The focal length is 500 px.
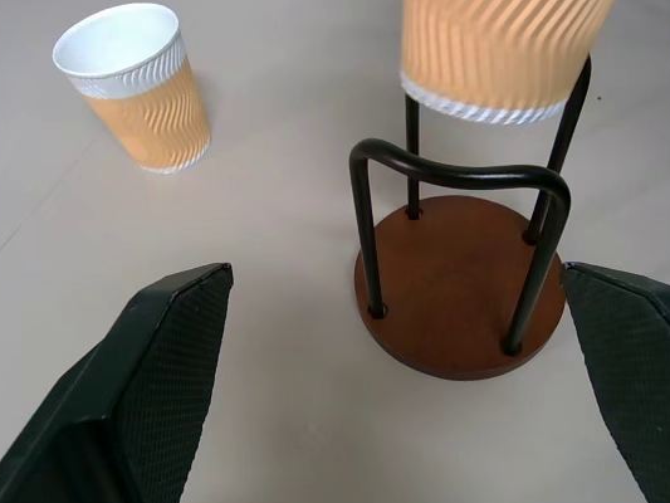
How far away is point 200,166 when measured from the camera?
337mm

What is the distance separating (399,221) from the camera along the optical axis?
0.27m

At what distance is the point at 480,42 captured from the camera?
5.58 inches

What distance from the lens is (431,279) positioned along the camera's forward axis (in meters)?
0.25

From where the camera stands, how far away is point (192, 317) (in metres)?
0.08

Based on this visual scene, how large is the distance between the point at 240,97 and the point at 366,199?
0.23 m

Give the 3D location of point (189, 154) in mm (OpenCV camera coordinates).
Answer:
(-98, -66, 333)

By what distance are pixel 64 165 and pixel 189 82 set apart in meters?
0.12

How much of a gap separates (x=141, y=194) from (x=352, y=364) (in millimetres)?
188

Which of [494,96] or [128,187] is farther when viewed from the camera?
[128,187]

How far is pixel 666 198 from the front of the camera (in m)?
0.28

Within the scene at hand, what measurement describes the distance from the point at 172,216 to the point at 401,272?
153mm

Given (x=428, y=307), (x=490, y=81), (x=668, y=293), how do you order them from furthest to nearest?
(x=428, y=307) → (x=490, y=81) → (x=668, y=293)

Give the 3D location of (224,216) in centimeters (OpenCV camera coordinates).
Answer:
(-6.9, -2.2, 30.9)

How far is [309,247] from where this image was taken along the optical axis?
284 mm

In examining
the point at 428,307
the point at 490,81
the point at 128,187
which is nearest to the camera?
the point at 490,81

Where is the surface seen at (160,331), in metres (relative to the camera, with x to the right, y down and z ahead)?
(-0.025, 0.011, 0.070)

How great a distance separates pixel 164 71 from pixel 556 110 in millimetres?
214

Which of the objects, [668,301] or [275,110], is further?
[275,110]

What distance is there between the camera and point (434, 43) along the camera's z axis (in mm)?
152

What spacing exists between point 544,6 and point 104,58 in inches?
10.67

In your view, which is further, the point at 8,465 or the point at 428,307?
the point at 428,307

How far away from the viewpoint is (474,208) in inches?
10.79
